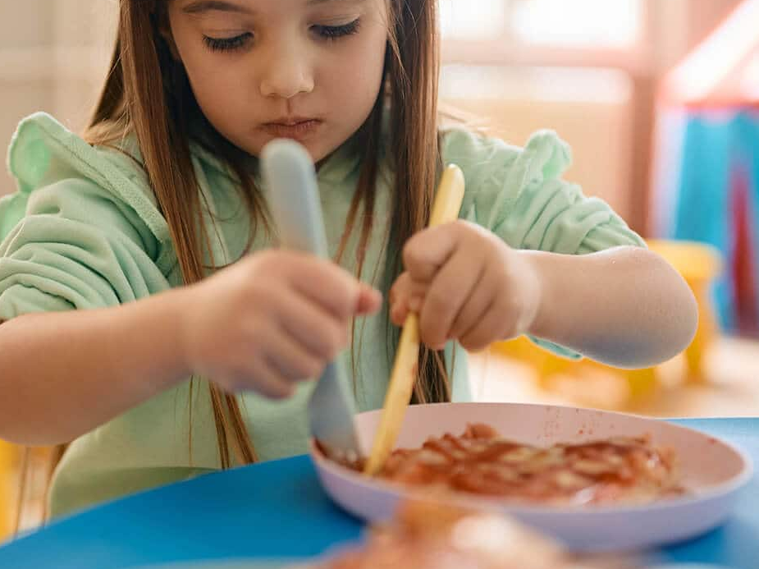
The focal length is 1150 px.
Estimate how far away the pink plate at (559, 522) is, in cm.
51.9
